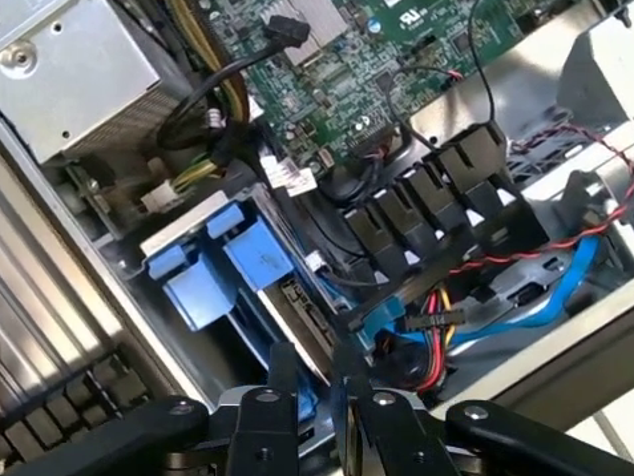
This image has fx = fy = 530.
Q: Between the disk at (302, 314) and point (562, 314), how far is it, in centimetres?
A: 11.8 centimeters
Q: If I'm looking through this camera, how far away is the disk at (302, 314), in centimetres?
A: 24.5 centimeters
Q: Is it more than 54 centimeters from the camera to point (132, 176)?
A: nope
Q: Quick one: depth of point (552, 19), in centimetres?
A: 36.5 centimeters
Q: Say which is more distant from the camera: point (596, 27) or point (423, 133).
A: point (423, 133)
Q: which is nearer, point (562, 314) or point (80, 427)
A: point (562, 314)
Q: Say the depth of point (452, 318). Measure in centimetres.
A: 20.6 centimeters
